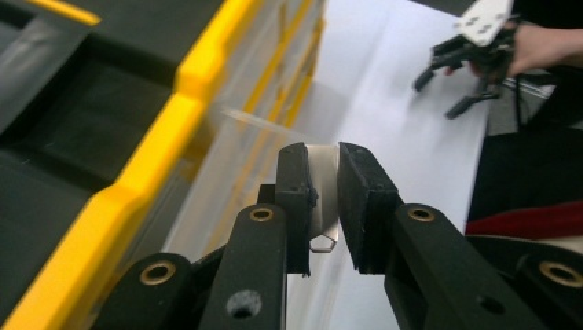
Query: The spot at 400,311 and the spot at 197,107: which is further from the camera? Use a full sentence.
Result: Given the spot at 400,311 and the spot at 197,107, the farther one from the lens is the spot at 197,107.
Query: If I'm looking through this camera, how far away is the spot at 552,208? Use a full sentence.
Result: The spot at 552,208 has a depth from the camera of 0.404 m.
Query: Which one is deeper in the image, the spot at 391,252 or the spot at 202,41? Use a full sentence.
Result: Of the spot at 202,41 and the spot at 391,252, the more remote from the camera is the spot at 202,41.
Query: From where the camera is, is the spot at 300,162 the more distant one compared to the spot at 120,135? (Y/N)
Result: N
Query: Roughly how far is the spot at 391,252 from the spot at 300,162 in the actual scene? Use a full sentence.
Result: The estimated distance from the spot at 300,162 to the spot at 391,252 is 0.037 m.
